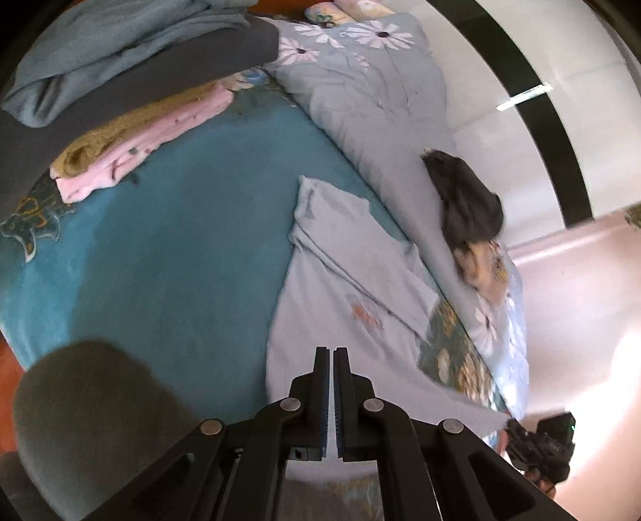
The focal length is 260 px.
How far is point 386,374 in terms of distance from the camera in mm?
410

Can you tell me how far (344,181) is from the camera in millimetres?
531

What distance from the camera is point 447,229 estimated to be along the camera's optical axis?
0.68m

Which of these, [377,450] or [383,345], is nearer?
[377,450]

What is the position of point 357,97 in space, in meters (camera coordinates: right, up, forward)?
(0.099, 0.462, 0.603)

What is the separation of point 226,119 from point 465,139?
1719 millimetres

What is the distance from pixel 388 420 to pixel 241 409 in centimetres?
26.7

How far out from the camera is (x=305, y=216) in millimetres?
413

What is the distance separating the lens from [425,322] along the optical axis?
0.52 meters

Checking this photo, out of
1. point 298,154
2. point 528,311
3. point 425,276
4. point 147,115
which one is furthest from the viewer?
point 528,311

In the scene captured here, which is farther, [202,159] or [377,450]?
[202,159]

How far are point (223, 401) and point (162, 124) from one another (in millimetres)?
363

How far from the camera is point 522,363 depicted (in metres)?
0.94

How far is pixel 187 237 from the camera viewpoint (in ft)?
0.97

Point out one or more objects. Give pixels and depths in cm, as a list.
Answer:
- teal bedspread (158, 243): 26.8 cm
- dark garment (470, 202): 66.9 cm
- light blue garment (345, 285): 42.6 cm
- grey floral duvet (387, 110): 73.8 cm

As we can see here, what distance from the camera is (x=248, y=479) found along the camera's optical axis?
0.04m

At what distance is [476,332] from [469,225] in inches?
13.10

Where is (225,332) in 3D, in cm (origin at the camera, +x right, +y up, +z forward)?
(-11.8, -8.7, 29.0)
